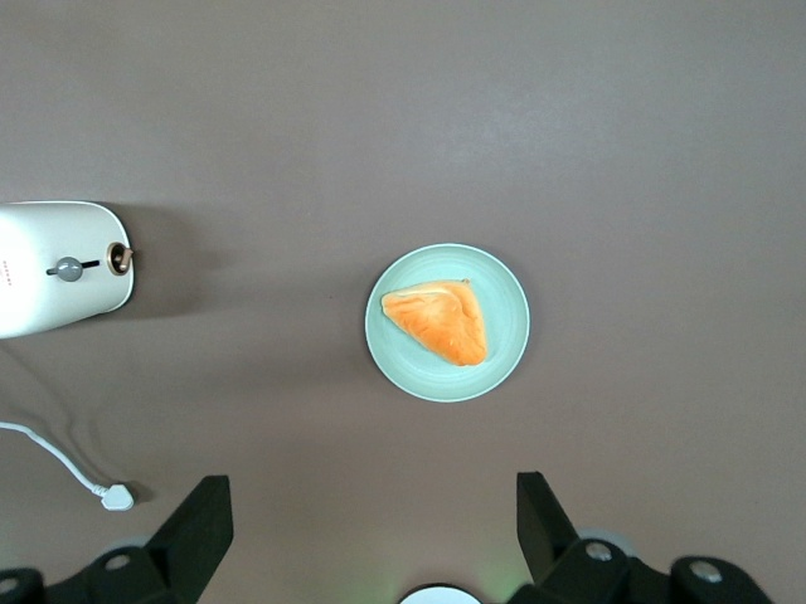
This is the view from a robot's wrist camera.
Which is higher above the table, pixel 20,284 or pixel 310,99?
pixel 20,284
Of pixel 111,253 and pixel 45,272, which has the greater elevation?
pixel 45,272
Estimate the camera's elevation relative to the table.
60 cm
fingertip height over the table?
46 cm
